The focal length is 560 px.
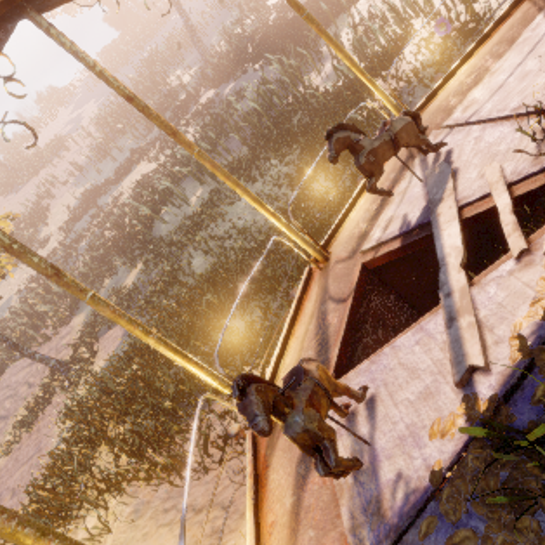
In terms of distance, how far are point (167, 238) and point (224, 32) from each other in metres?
21.6

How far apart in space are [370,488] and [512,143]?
2.92m

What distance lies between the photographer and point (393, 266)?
18.4ft

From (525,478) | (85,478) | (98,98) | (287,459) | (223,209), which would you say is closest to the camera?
(525,478)

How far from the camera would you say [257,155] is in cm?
1517

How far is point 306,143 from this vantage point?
47.8 ft

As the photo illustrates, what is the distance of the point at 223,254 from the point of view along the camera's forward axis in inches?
511

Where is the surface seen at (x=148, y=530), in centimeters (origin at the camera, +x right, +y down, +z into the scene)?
(-142, 305, 670)

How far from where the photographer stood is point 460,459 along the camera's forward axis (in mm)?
2704

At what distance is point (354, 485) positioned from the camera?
319cm

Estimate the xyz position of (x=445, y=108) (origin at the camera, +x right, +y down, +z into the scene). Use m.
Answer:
(1.91, -1.79, 5.93)

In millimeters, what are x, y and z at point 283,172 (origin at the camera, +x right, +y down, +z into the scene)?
(379, -2557, 14470)

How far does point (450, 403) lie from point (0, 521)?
7.11 feet

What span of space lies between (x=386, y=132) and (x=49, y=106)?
6591cm

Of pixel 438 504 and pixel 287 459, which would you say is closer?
pixel 438 504

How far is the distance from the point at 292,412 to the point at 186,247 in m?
12.5

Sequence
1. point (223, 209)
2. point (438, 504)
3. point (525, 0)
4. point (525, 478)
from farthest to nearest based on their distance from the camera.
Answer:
point (223, 209) > point (525, 0) > point (438, 504) > point (525, 478)

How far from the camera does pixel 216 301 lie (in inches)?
414

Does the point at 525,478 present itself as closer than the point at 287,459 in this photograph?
Yes

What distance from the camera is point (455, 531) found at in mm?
2356

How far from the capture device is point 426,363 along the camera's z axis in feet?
11.2

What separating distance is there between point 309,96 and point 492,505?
597 inches
